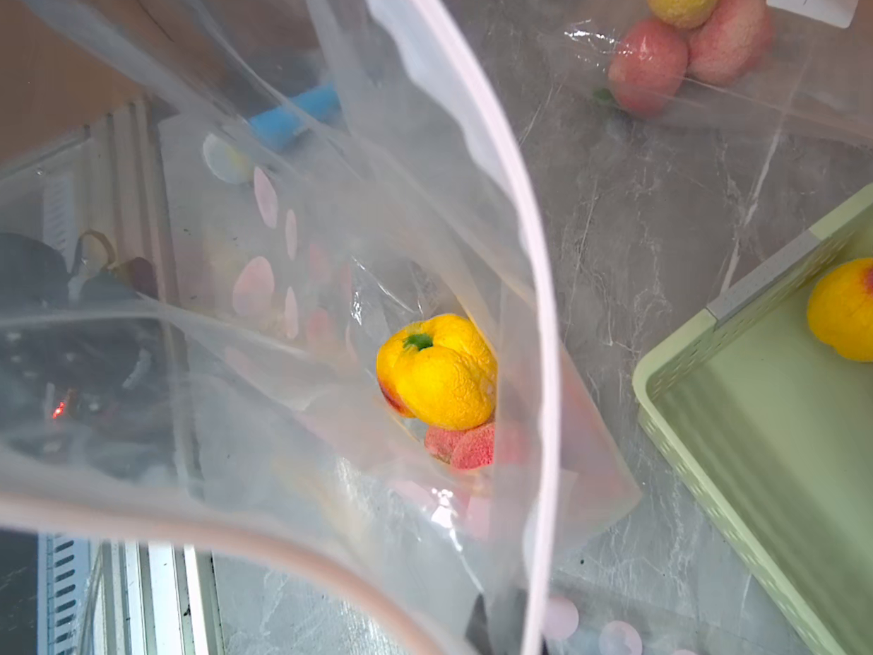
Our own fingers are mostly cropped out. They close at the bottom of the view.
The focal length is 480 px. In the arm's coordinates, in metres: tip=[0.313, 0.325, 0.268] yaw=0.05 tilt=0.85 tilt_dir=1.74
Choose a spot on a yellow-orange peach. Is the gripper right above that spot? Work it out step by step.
Yellow-orange peach: at (435, 369)
Going straight down, the gripper lands at: (556, 570)
Gap right in the image ≈ -0.063 m
Gap up in the image ≈ 0.102 m
Image right, in the arm's axes = (cos(yaw), sin(yaw)) = (cos(0.05), sin(0.05)) = (0.999, 0.050)
Image up, in the arm's axes = (-sin(yaw), cos(yaw)) = (-0.050, 0.999)
Move = gap right · image right + gap up · image up = -0.063 · (0.999, 0.050) + 0.102 · (-0.050, 0.999) = (-0.068, 0.099) m
New position = tip + move = (0.313, 0.325) + (-0.068, 0.099) = (0.245, 0.424) m
Distance to move = √((-0.068)² + 0.099²) = 0.120 m
Lined up (within 0.02 m)? 0.120 ≥ 0.02, so no
